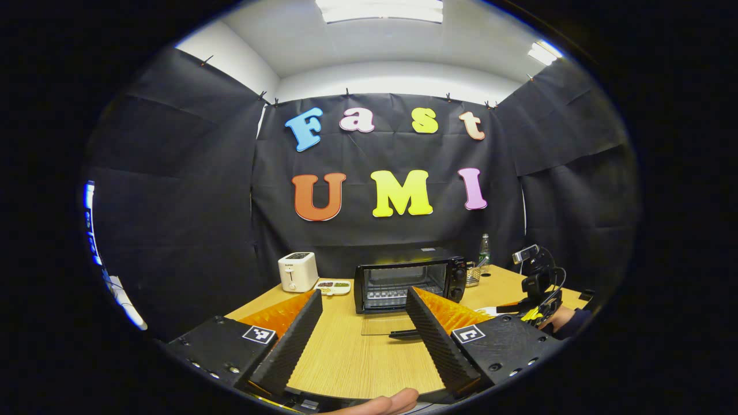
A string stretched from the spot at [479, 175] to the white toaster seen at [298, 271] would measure 1.157 meters.
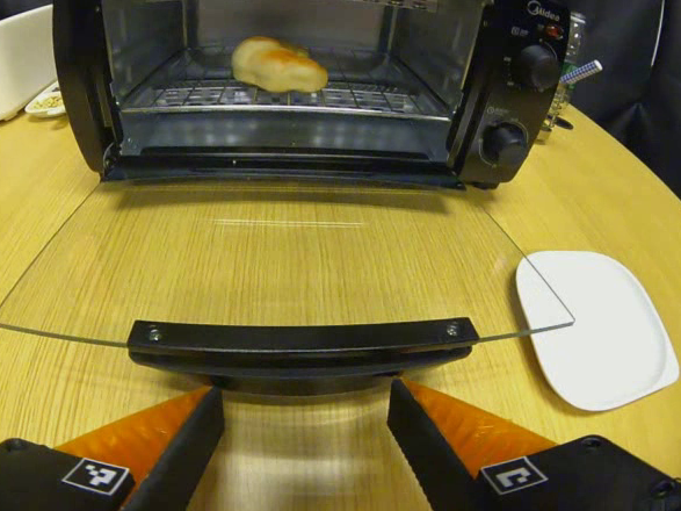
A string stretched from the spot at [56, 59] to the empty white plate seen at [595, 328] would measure 0.386 meters.
